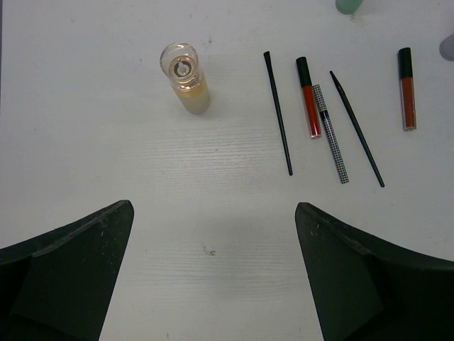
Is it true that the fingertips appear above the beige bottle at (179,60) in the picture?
no
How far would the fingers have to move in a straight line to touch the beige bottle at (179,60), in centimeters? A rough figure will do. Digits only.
16
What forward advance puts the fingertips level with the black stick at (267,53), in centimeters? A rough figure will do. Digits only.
27
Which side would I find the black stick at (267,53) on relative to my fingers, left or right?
right
